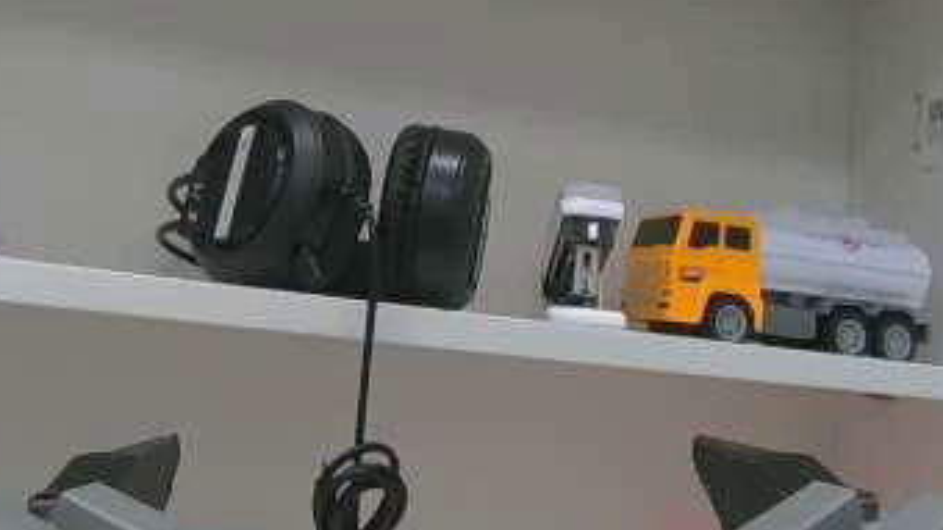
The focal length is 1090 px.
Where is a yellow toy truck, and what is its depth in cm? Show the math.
Position in the image: (838, 284)
Edge pixels: (628, 265), (928, 295)
Size in the image = sqrt((928 - 628)^2 + (295 - 265)^2) = 301 px
Physical size ≈ 20.3 cm
Distance = focal length * physical size / size in the image = 1090 * 20.3 / 301 = 73.5 cm
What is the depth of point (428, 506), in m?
0.748
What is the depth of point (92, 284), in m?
0.465
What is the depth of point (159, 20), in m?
0.725
